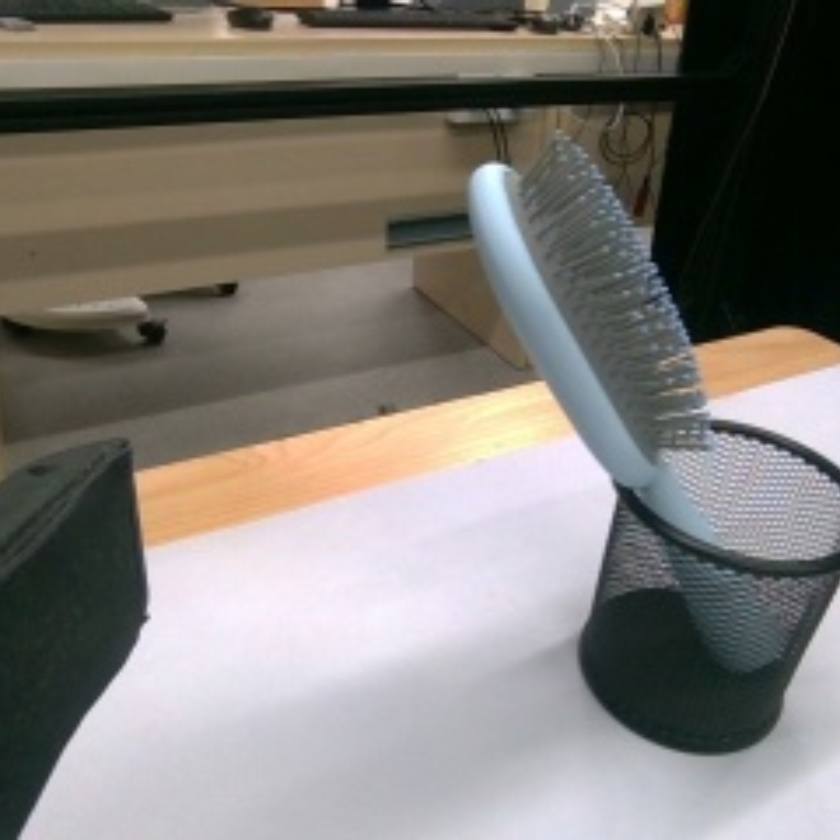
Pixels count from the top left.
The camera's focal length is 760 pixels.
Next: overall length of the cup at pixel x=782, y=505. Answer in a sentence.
The physical length of the cup at pixel x=782, y=505 comes to roughly 127 mm.
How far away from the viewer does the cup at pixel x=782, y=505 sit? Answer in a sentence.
In camera coordinates, the cup at pixel x=782, y=505 has a depth of 297 mm.
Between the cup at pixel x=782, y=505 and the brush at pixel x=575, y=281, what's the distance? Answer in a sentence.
The distance separating the cup at pixel x=782, y=505 and the brush at pixel x=575, y=281 is roughly 149 mm.
